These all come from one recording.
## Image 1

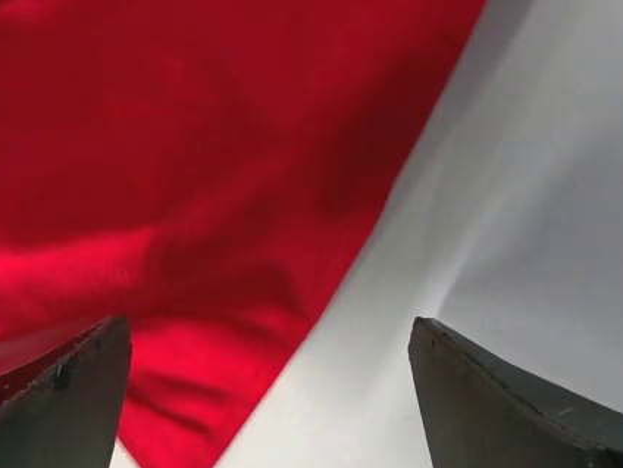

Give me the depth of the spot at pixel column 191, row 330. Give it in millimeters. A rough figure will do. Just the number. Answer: 201
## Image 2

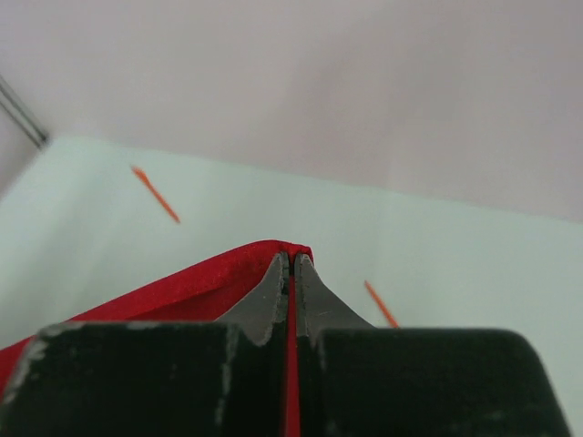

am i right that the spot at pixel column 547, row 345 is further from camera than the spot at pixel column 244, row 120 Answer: no
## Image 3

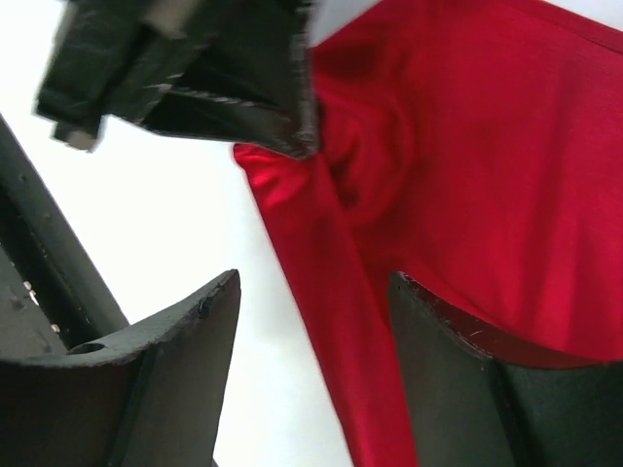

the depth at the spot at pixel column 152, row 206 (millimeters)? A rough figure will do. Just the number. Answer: 217
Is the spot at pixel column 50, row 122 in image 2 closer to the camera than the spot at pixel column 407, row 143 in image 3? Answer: no
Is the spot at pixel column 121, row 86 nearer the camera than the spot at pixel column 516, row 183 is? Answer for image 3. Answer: yes
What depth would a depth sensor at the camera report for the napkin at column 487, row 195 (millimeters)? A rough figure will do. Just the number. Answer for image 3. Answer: 196
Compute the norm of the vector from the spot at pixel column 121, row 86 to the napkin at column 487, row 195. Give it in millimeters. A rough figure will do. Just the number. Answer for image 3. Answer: 170
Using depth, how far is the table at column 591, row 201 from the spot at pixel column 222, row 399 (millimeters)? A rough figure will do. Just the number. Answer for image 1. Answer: 136
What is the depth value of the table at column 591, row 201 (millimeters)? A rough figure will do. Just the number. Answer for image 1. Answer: 138
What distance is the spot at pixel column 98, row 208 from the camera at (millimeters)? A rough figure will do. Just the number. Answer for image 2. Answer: 656
